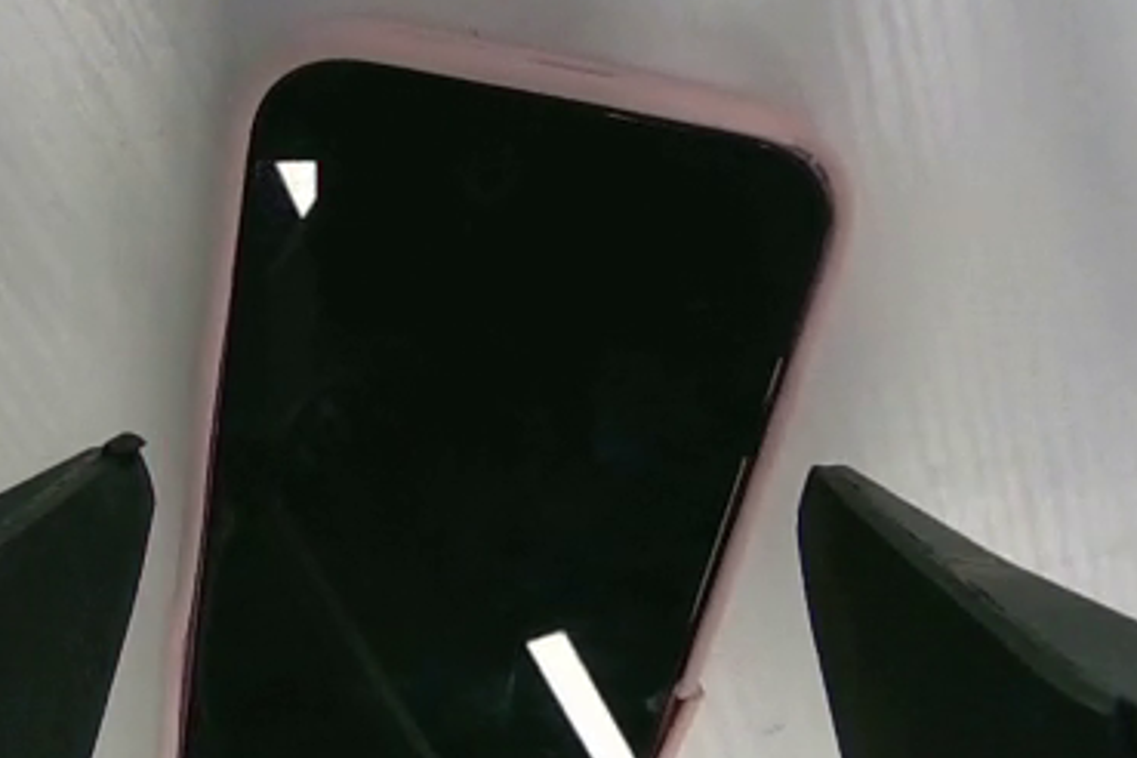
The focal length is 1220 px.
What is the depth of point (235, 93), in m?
0.150
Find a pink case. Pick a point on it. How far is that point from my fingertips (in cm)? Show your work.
Where the fingertips would meet: pixel (467, 486), depth ≈ 14.9 cm
Pink case: pixel (380, 41), depth ≈ 14.5 cm
Ahead = object depth - fingertip depth = 14.5 - 14.9 = -0.4 cm
Right of the fingertips ≈ -1.0 cm
Down from the fingertips ≈ -5.4 cm
Straight-line distance = sqrt(ahead^2 + right^2 + down^2) = sqrt((-0.4)^2 + (-1.0)^2 + (-5.4)^2) = 5.5 cm
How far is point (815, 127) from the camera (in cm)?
14.9
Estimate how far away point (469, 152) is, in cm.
14.5
